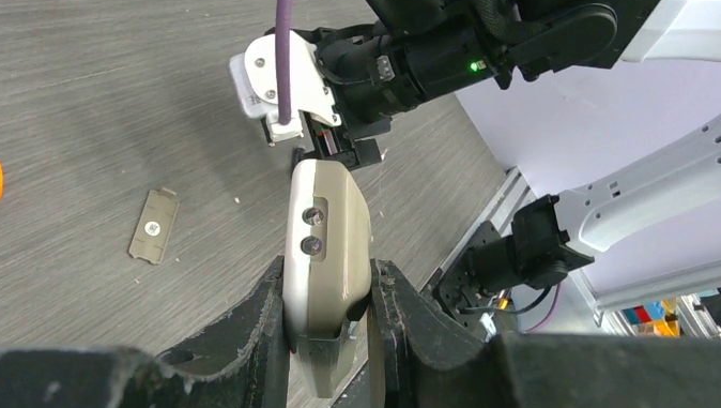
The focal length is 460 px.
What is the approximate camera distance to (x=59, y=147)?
1.038ft

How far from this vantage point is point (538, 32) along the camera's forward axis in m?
0.266

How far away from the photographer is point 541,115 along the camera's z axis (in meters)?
0.789

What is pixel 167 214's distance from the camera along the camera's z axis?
35.2 centimetres

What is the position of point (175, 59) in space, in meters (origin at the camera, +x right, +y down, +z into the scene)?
(-0.170, -0.133, 0.418)

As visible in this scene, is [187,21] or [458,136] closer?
[187,21]

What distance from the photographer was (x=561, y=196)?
0.509 metres

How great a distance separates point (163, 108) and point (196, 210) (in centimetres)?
9.4

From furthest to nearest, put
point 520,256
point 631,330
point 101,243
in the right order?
point 631,330 > point 520,256 > point 101,243

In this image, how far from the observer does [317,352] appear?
11.7 centimetres

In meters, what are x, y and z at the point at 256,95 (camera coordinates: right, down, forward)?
(-0.062, -0.064, 0.274)

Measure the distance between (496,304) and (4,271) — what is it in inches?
21.14

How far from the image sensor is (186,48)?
43.0cm

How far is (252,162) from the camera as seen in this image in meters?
0.433

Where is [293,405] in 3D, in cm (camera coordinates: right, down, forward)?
(-5.3, 16.0, 36.3)

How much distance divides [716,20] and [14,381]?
350 millimetres

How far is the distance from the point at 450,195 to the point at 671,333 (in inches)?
25.90

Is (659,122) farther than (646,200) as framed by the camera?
Yes

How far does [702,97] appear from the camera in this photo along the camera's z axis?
668 mm

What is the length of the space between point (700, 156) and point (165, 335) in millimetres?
458

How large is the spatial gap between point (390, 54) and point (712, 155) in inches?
11.68

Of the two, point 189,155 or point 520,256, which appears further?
point 520,256

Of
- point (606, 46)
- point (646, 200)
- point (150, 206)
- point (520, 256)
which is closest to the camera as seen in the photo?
point (606, 46)
